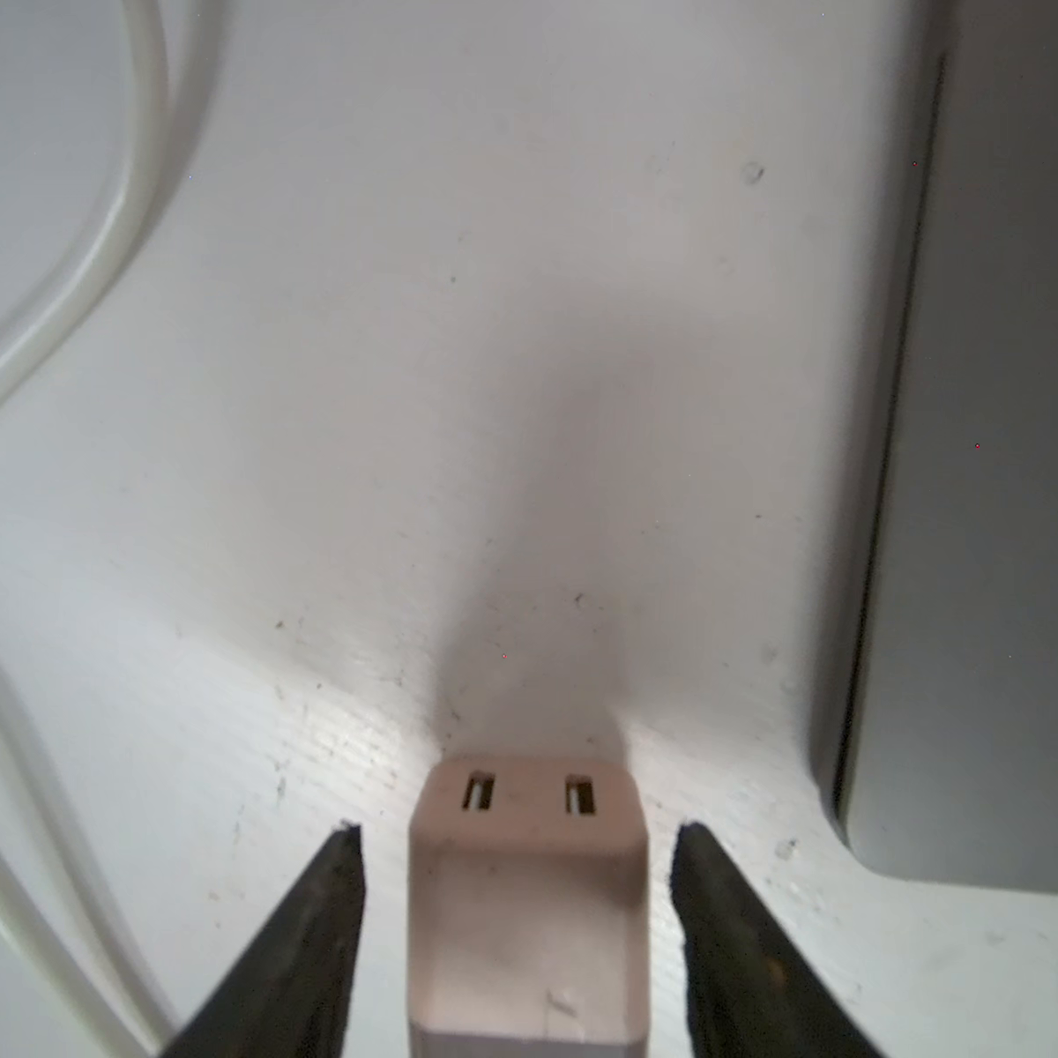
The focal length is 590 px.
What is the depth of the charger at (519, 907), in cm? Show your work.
Actual size ~ 3.9 cm
Endpoints: (409, 907), (647, 907)
Size in pixels = 647 - 409 = 238 px
Distance = focal length * actual size / size in pixels = 590 * 3.9 / 238 = 9.7 cm
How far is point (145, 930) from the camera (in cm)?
13.0
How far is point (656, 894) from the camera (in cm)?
12.0
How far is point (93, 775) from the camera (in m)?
0.125
